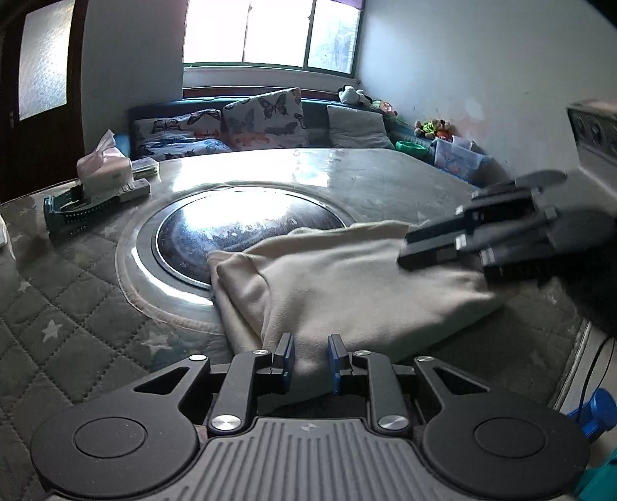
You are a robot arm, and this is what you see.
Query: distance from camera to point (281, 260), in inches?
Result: 10in.
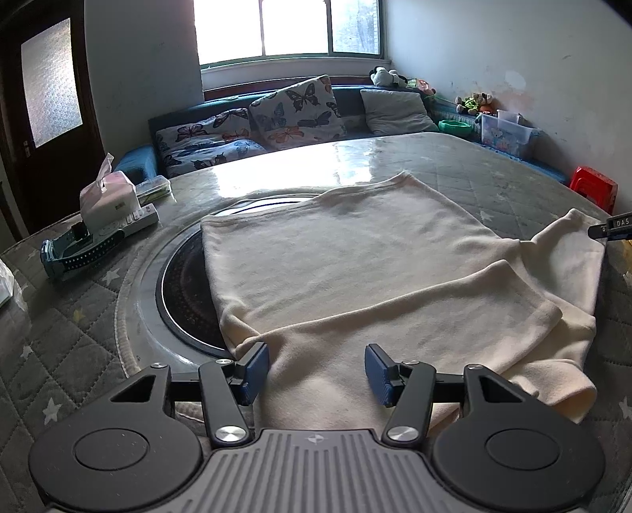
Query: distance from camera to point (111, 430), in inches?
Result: 2in.
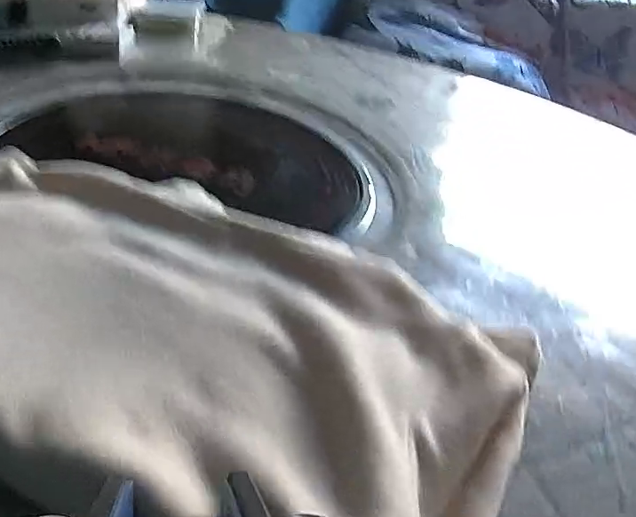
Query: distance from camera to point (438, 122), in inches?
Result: 20in.
